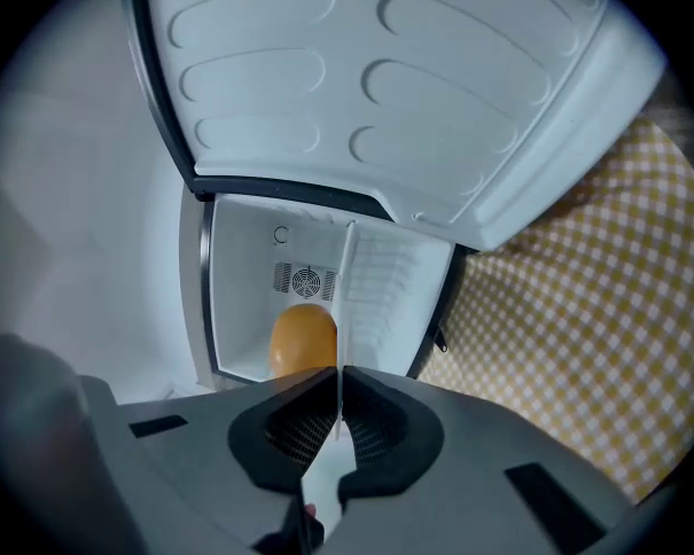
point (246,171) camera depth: 16 cm
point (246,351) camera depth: 39 cm
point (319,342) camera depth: 13 cm
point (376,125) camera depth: 12 cm
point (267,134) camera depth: 13 cm
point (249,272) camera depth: 40 cm
